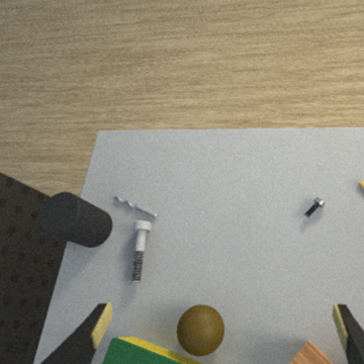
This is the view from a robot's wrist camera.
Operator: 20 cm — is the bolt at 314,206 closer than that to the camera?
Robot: no
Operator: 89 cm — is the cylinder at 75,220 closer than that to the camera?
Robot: yes
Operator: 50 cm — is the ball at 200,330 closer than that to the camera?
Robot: yes
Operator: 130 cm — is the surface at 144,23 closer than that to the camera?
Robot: no
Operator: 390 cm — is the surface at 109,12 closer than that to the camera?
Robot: yes
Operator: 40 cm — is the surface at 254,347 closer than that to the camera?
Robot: yes
